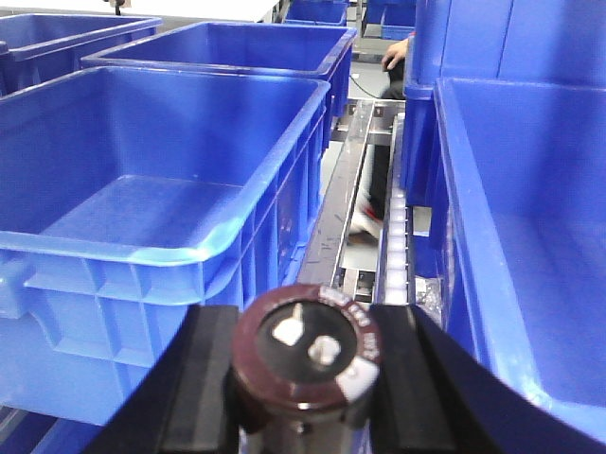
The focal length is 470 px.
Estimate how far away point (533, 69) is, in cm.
54.6
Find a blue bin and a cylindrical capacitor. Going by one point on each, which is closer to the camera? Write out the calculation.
Blue bin: pixel (158, 189), depth ≈ 64.8 cm
Cylindrical capacitor: pixel (306, 354), depth ≈ 8.5 cm
Depths: 8.5 < 64.8
Answer: cylindrical capacitor
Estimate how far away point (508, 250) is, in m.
0.547
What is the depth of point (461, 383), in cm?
7.8
